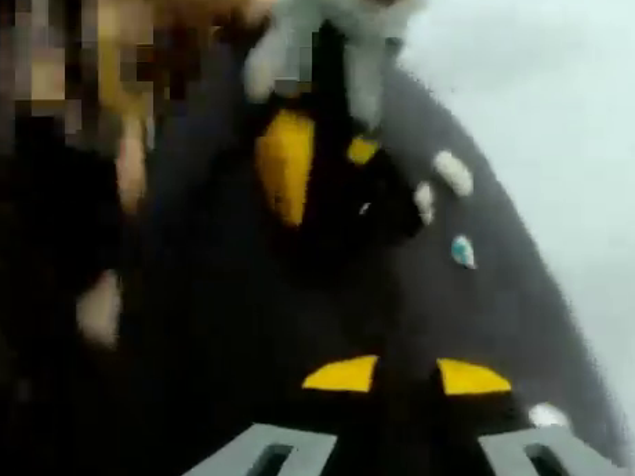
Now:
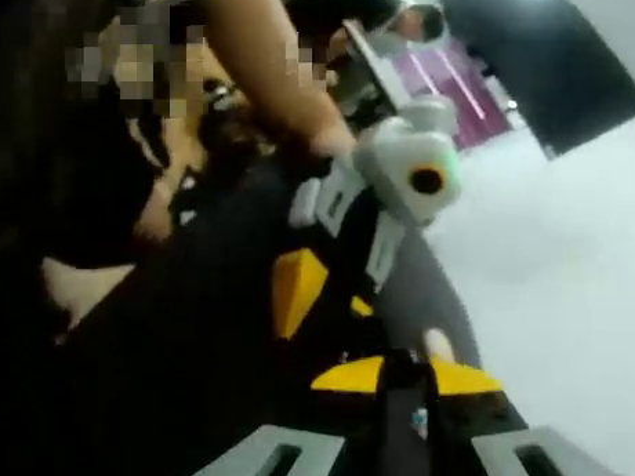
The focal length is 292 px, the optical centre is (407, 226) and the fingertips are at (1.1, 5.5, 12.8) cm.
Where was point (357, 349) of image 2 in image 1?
[377, 203]
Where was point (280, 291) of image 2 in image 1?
[271, 174]
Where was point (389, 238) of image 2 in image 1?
[363, 71]
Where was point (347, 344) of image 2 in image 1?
[365, 197]
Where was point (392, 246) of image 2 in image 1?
[370, 78]
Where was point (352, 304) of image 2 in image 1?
[351, 153]
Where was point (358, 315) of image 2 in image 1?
[360, 162]
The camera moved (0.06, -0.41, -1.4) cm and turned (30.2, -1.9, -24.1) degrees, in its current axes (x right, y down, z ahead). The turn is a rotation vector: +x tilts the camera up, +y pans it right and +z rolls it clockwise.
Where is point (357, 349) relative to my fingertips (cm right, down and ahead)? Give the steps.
Same point in image 1: (377, 203)
Lens distortion: too large to triangulate
Estimated depth ≈ 14.6 cm
Right of the camera ≈ -2.7 cm
Down from the camera ≈ 6.6 cm
From the fingertips = (right, down, depth) − fingertips = (-2.7, 6.6, 14.6) − (1.1, 5.5, 12.8) = (-3.8, 1.1, 1.8) cm
Between the fingers? no
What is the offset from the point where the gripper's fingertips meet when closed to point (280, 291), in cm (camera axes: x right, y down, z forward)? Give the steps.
Same point in image 1: (271, 174)
Lens distortion: too large to triangulate
Estimated depth ≈ 14.4 cm
Right of the camera ≈ -6.8 cm
Down from the camera ≈ 3.5 cm
From the fingertips = (right, down, depth) − fingertips = (-6.8, 3.5, 14.4) − (1.1, 5.5, 12.8) = (-7.9, -2.0, 1.6) cm
Between the fingers? no
